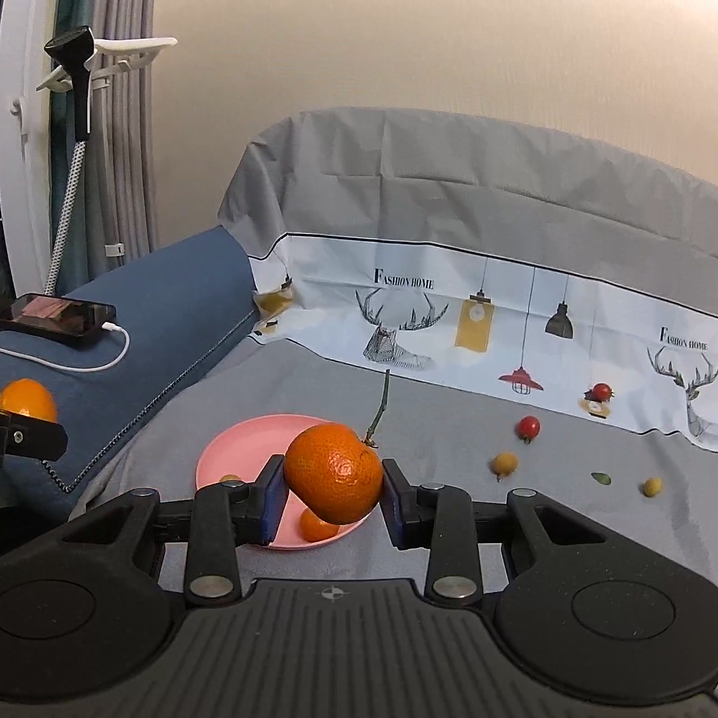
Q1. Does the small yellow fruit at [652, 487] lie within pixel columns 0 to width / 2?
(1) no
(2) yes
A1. (1) no

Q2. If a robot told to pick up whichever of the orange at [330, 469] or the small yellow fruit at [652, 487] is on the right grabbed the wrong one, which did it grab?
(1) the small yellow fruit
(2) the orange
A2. (2) the orange

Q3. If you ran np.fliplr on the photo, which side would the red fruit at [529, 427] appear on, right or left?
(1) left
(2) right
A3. (1) left

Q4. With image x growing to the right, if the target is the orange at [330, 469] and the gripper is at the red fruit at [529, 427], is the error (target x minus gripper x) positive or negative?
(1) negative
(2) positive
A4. (1) negative

